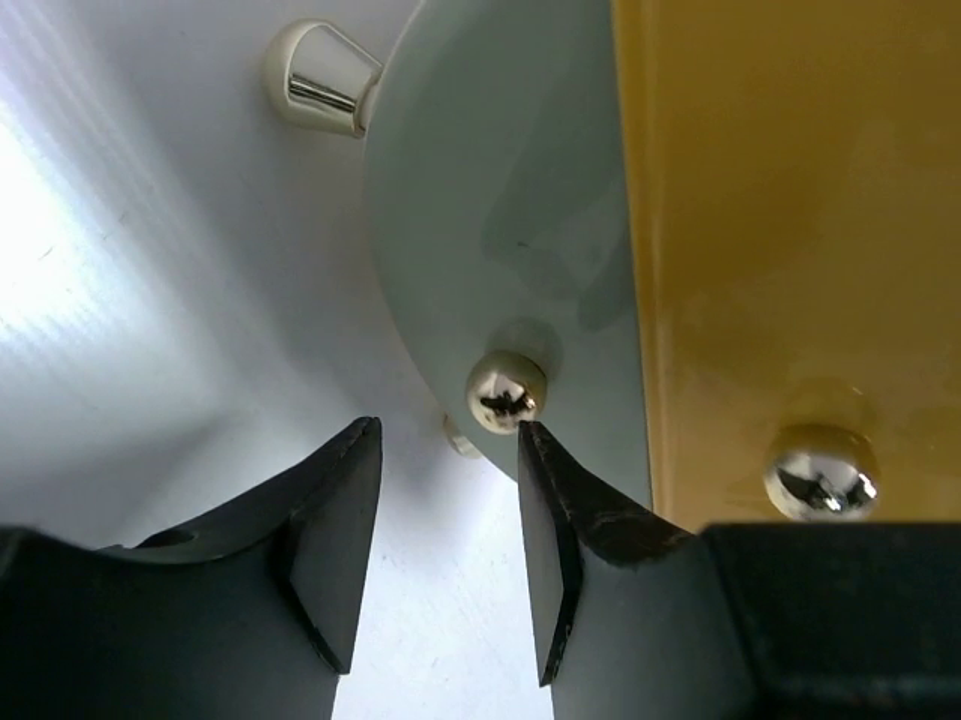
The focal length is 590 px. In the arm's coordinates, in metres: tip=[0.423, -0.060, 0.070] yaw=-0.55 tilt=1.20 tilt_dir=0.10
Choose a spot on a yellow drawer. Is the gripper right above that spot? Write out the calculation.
Yellow drawer: at (751, 212)
Where the gripper would land: (284, 399)
Offset right in the image ≈ -0.013 m (measured in the arm's xy plane; from this camera angle, the point appears right of the landing spot)
Offset up in the image ≈ 0.056 m
Image right, in the arm's axes = (cos(yaw), sin(yaw)) = (cos(-0.55), sin(-0.55)) = (0.853, -0.523)
Image up, in the arm's axes = (-sin(yaw), cos(yaw)) = (0.523, 0.853)
Move = offset right × image right + offset up × image up = -0.013 × (0.853, -0.523) + 0.056 × (0.523, 0.853) = (0.018, 0.055) m
Target = tip + move = (0.423, -0.060) + (0.018, 0.055) = (0.441, -0.005) m
Distance to move = √(0.018² + 0.055²) = 0.058 m
Lined up (within 0.02 m)? 0.058 ≥ 0.02, so no
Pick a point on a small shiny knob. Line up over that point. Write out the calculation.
Small shiny knob: at (506, 390)
Where the gripper would land: (284, 399)
Offset right in the image ≈ 0.015 m
Offset up in the image ≈ 0.008 m
Image right, in the arm's axes = (cos(yaw), sin(yaw)) = (cos(-0.55), sin(-0.55)) = (0.853, -0.523)
Image up, in the arm's axes = (-sin(yaw), cos(yaw)) = (0.523, 0.853)
Move = offset right × image right + offset up × image up = 0.015 × (0.853, -0.523) + 0.008 × (0.523, 0.853) = (0.017, -0.001) m
Target = tip + move = (0.423, -0.060) + (0.017, -0.001) = (0.440, -0.061) m
Distance to move = √(0.017² + (-0.001)²) = 0.017 m
Lined up before moving (within 0.02 m)? 0.017 < 0.02, so yes
